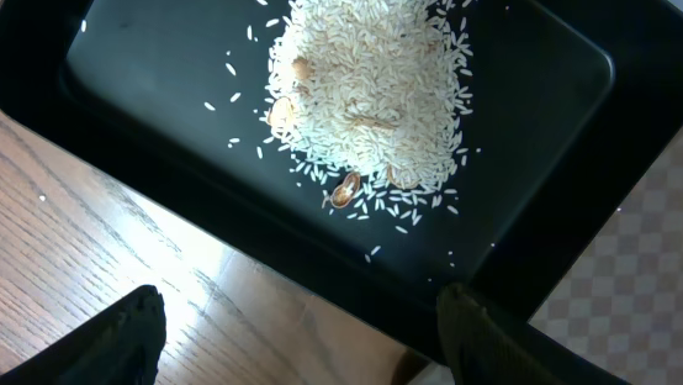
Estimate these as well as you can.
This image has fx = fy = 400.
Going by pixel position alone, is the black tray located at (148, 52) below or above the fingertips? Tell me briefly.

In the photo, the black tray located at (148, 52) is above the fingertips.

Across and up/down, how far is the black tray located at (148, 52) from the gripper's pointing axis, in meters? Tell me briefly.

Go 0.08 meters to the left and 0.03 meters up.

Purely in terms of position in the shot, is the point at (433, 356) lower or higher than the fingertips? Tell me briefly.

The point at (433, 356) is lower in the shot.

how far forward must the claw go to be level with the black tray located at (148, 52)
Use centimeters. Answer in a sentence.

The axial distance from the jaws to the black tray located at (148, 52) is 13 centimeters.

